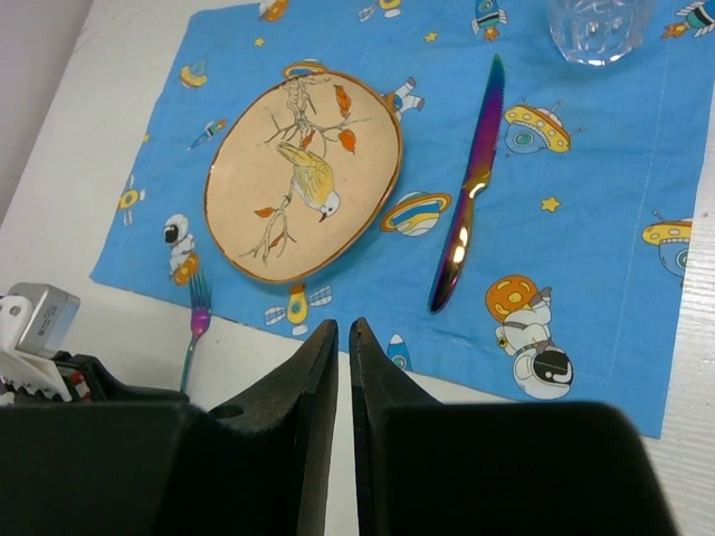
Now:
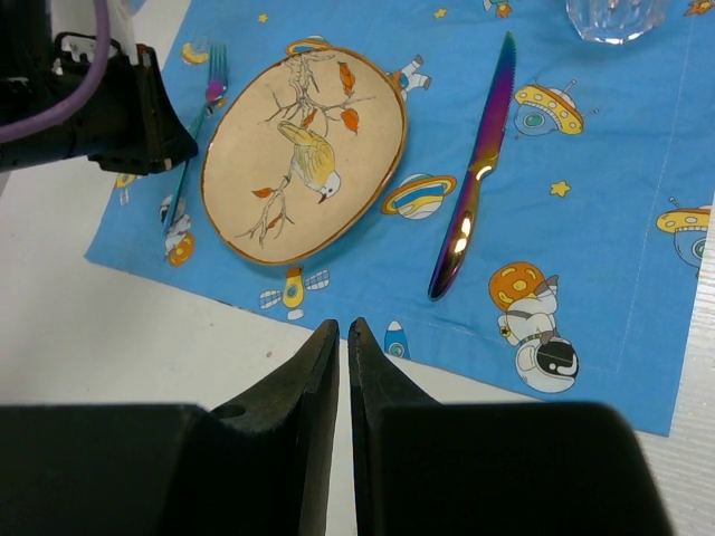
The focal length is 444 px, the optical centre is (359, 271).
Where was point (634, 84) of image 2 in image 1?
[616, 103]
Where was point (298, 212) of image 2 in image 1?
[300, 231]
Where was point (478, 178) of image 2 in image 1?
[472, 195]
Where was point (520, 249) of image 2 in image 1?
[514, 263]
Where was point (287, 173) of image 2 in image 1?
[288, 193]
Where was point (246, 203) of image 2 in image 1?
[248, 223]
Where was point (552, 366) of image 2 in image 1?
[548, 374]
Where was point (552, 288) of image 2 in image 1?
[545, 300]
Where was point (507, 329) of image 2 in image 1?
[504, 340]
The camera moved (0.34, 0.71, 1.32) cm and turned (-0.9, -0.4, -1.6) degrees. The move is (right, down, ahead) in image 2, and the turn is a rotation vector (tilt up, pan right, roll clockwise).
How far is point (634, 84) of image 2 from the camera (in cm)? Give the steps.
In image 1: (616, 103)
Lens distortion: small
Corrected for the turn = (616, 103) rotated by (0.9, 0.4, 1.6) degrees = (626, 102)
Parallax in y = 102 − 84 = 18 px
Pixels from centre = 102 − 271 = -169 px
Depth = (focal length × move down − pixels from centre × move ahead) / parallax = (444 × 0.71 − (-169) × 1.32) / 18 = (315.24 − (-223.08)) / 18 = 538.32 / 18 = 29.9 cm
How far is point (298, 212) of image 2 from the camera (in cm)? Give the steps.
In image 1: (300, 231)
Lens distortion: small
Corrected for the turn = (300, 231) rotated by (0.9, 0.4, 1.6) degrees = (304, 222)
Parallax in y = 222 − 212 = 10 px
Pixels from centre = 222 − 271 = -49 px
Depth = (focal length × move down − pixels from centre × move ahead) / parallax = (444 × 0.71 − (-49) × 1.32) / 10 = (315.24 − (-64.68)) / 10 = 379.92 / 10 = 38.0 cm
